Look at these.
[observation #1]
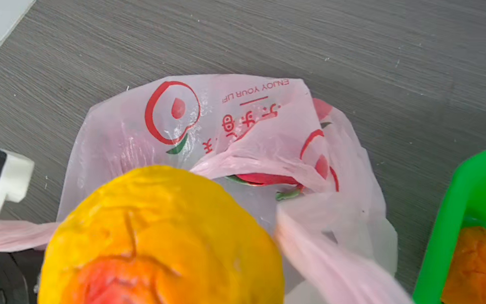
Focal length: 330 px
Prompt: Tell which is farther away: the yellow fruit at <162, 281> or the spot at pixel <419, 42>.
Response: spot at pixel <419, 42>

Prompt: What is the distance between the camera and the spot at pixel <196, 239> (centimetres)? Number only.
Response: 7.7

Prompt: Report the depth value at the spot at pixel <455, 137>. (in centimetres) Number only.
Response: 43.5

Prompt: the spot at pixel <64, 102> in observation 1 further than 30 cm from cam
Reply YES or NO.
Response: YES.

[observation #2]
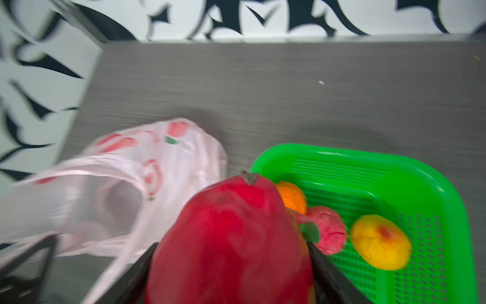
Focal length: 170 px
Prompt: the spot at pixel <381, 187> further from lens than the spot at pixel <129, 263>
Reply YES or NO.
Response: YES.

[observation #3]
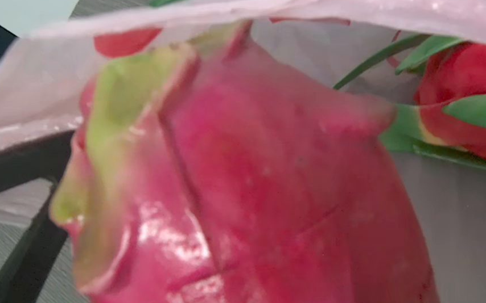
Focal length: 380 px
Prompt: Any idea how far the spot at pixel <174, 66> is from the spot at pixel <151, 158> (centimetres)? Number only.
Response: 1.6

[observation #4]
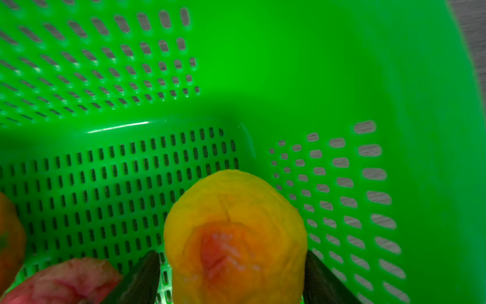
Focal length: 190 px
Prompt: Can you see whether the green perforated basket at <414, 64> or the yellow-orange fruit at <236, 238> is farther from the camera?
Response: yellow-orange fruit

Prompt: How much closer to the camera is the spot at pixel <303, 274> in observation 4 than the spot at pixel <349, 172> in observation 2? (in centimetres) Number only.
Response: 20.0

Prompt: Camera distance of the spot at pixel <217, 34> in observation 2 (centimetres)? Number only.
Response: 50.7

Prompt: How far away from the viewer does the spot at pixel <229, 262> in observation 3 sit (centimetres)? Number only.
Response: 6.1

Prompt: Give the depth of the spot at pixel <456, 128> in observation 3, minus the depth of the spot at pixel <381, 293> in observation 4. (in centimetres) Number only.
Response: 7.2

